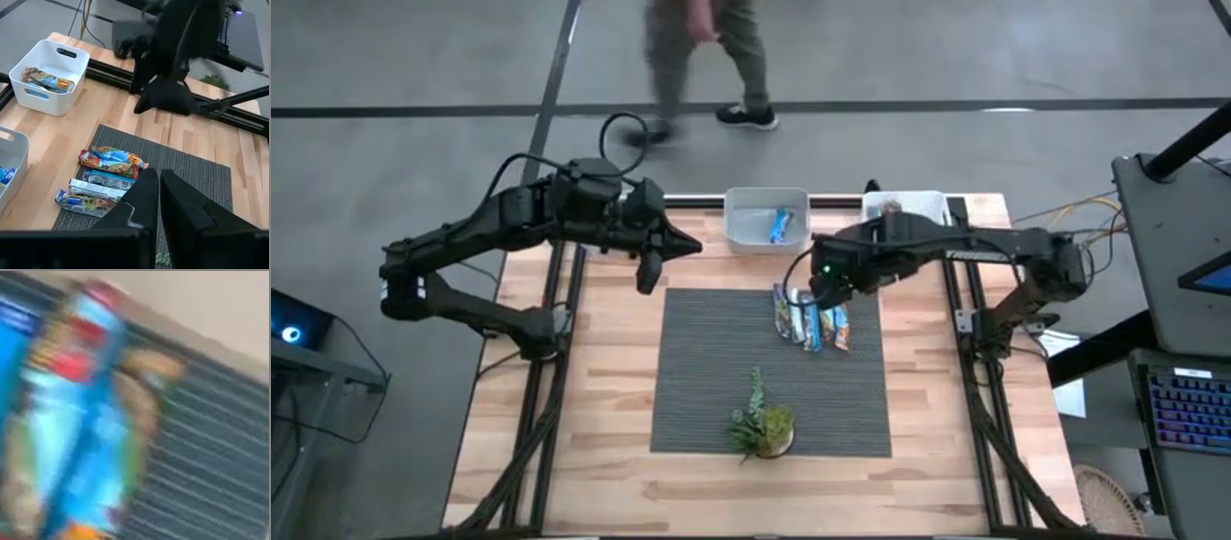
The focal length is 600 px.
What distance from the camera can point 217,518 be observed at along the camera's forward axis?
0.975 ft

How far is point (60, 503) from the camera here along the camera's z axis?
26.3 centimetres

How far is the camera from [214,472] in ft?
0.974

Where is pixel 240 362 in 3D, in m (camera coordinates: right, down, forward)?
(0.050, -0.020, 0.297)

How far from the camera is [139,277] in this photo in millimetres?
292

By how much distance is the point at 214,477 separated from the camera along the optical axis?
0.974ft

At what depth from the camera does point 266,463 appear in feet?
0.982

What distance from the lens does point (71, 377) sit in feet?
0.875

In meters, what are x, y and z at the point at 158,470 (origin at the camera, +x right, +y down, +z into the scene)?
(0.011, 0.032, 0.294)

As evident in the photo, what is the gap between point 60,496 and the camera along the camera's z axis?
0.864ft

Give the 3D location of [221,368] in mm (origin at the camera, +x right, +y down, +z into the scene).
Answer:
(41, -17, 296)

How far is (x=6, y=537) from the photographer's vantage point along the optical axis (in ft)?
0.883
